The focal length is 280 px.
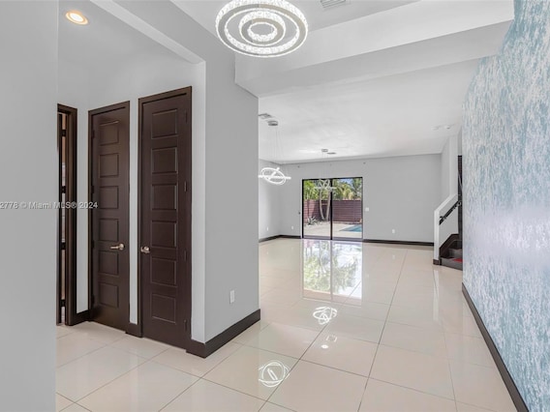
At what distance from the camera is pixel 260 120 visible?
5484mm

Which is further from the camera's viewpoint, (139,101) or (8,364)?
(139,101)

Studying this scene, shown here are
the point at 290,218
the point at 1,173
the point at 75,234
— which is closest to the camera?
the point at 1,173

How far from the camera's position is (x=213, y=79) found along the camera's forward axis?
2.67 meters

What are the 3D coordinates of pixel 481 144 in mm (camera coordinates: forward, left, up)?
(2998, -2257, 671)

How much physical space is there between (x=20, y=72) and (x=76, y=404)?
2119mm

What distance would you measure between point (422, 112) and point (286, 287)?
3878 millimetres

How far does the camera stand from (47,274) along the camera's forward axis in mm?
1341

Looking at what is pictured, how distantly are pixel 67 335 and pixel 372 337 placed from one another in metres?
3.22

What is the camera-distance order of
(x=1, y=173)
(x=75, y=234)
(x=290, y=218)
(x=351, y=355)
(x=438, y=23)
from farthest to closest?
(x=290, y=218)
(x=75, y=234)
(x=351, y=355)
(x=438, y=23)
(x=1, y=173)

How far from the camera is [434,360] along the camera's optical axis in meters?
2.46

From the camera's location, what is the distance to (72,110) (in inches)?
129

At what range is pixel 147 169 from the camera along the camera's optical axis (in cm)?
293

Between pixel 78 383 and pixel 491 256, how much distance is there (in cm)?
372

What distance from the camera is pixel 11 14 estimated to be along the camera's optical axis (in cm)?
120

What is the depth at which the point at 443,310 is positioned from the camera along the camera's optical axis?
359 cm

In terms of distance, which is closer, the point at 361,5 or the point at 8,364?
the point at 8,364

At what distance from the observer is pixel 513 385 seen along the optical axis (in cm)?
194

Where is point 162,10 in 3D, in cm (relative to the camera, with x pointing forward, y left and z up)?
(219, 86, 151)

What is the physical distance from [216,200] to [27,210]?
1551 millimetres

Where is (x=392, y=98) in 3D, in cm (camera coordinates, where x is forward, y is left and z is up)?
(426, -181, 166)

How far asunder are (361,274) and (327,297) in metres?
1.60

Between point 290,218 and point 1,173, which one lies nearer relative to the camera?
point 1,173
